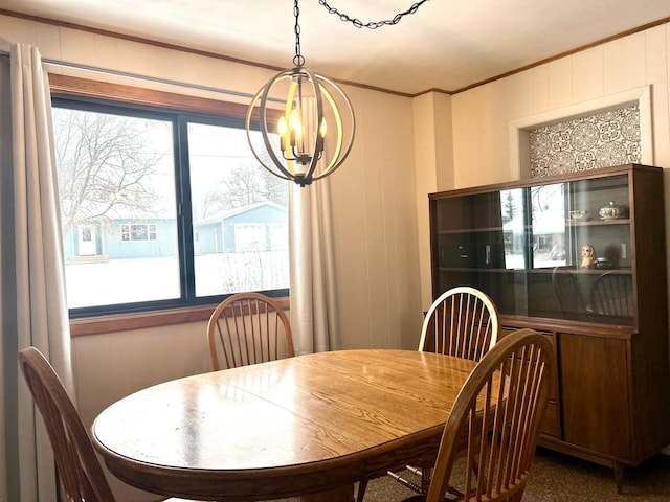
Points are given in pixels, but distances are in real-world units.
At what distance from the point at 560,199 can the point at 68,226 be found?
2654mm

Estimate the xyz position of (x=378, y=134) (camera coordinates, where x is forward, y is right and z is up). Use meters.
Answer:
(3.69, 0.31, 0.84)

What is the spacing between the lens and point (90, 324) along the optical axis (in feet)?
8.24

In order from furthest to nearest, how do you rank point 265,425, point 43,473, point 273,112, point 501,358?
1. point 273,112
2. point 43,473
3. point 265,425
4. point 501,358

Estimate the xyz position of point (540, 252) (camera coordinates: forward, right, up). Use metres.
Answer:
(3.04, 1.23, -0.01)

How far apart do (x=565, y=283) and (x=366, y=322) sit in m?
1.34

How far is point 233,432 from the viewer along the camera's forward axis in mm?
1394

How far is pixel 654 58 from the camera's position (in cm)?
274

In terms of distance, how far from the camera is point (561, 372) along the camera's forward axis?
276 centimetres

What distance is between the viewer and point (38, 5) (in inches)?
90.5

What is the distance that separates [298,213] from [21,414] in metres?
1.74

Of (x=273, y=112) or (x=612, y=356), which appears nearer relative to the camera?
(x=612, y=356)

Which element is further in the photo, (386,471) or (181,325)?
(181,325)

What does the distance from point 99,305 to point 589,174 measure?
266 cm

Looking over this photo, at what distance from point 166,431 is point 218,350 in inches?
60.8

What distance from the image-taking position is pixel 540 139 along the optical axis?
341 cm

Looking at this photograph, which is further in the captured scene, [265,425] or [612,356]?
[612,356]

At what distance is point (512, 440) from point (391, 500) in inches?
59.0

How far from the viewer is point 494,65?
331 cm

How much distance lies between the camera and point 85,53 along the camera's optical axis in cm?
254

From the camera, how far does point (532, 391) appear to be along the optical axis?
1.33 meters

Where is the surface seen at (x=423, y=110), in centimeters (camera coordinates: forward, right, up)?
(382, 66, 105)

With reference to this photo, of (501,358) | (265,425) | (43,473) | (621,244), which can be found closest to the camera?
(501,358)
